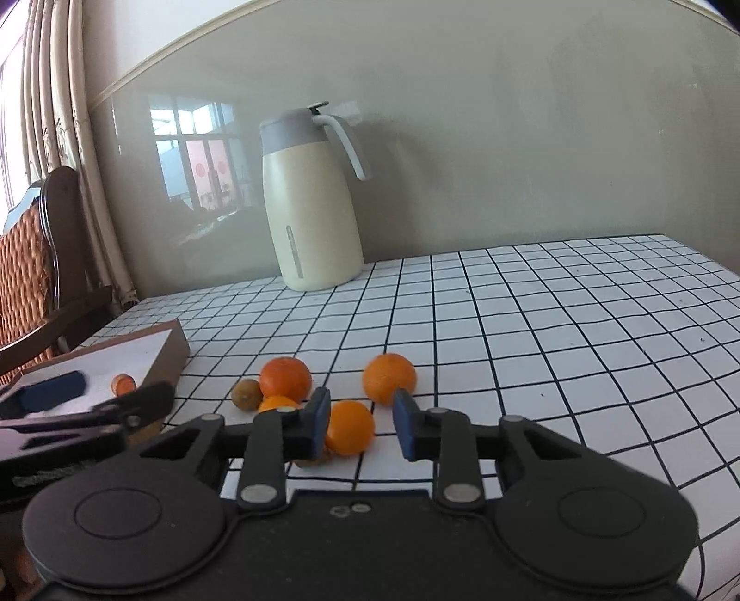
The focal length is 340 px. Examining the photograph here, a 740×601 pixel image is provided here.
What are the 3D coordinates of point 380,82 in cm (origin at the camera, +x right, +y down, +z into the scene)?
(3.1, -39.1, 48.8)

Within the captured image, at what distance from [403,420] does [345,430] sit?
10.5 cm

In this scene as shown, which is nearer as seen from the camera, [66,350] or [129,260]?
[66,350]

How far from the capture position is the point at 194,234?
666 mm

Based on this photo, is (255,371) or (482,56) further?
(482,56)

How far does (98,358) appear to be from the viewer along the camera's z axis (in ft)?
1.216

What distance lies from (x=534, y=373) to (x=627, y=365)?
3.31 inches

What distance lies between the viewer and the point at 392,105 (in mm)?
502

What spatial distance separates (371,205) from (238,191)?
0.861 feet

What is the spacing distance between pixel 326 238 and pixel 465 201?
248 mm

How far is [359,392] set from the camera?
275 millimetres

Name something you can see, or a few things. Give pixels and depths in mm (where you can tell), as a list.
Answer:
- wooden sofa (33, 258)
- brown kiwi-like fruit (245, 393): 266 mm

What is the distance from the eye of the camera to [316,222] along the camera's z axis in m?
0.475

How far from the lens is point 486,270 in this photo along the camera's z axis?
462mm

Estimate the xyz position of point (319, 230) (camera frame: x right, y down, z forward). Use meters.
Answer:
(-0.060, -0.118, 0.479)

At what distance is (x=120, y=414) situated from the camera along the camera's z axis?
0.118 metres

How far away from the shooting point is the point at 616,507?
0.044m

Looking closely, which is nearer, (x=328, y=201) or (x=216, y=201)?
(x=328, y=201)
